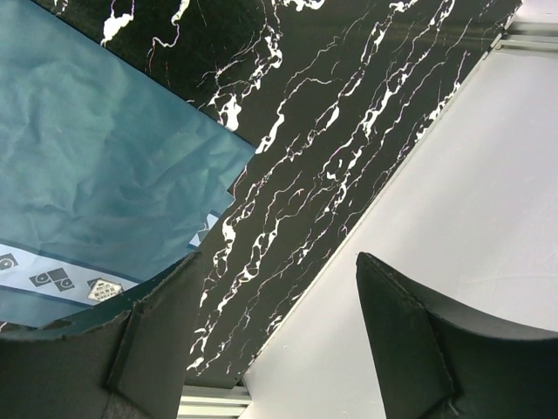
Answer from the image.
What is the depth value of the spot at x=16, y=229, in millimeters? approximately 314 millimeters
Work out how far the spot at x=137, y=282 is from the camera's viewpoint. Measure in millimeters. approximately 398 millimeters
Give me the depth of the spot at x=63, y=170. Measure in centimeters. approximately 30.9 centimeters
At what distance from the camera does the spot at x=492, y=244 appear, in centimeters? approximately 43.1 centimeters
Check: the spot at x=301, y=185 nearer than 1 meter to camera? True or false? true
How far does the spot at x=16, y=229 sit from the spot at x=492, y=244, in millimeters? approximately 529 millimeters
